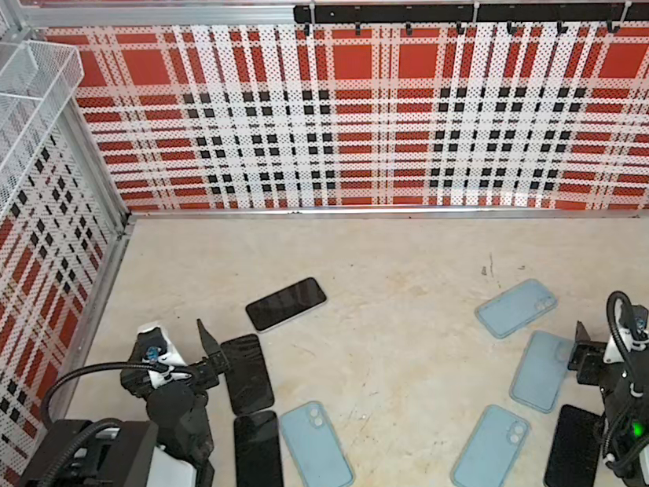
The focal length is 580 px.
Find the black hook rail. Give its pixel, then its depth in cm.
(345, 12), 89.5 cm
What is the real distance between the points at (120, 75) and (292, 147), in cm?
33.5
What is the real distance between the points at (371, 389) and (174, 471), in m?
0.396
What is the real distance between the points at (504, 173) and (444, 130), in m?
0.181
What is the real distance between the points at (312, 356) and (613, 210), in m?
0.736
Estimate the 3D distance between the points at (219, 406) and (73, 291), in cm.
41.0
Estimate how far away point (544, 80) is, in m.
1.047
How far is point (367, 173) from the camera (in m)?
1.233
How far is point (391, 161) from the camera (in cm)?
120.5
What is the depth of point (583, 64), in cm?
101.4
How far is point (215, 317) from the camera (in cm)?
107.5
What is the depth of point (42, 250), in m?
1.003
